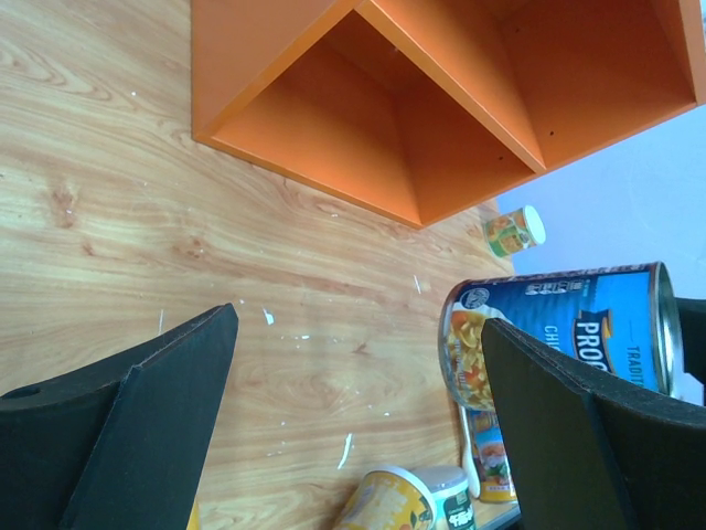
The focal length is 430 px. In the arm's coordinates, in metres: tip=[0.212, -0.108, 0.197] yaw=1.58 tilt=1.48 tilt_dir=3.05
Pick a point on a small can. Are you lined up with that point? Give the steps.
Small can: at (391, 497)
Spot straight below the gripper: (127, 408)
Offset right in the image ≈ 0.190 m
Offset up in the image ≈ -0.037 m
Image right, in the arm's axes = (cos(yaw), sin(yaw)) = (cos(1.58), sin(1.58)) = (-0.009, 1.000)
Image up, in the arm's axes = (-sin(yaw), cos(yaw)) = (-1.000, -0.009)
Move = offset right * image right + offset up * image up = 0.190 * (-0.009, 1.000) + (-0.037) * (-1.000, -0.009) = (0.035, 0.190) m
Goal = tip + move = (0.212, -0.108) + (0.035, 0.190) = (0.247, 0.082) m
Distance to move = sqrt(0.035^2 + 0.190^2) = 0.193 m
Lined up (within 0.02 m)? 0.193 >= 0.02, so no
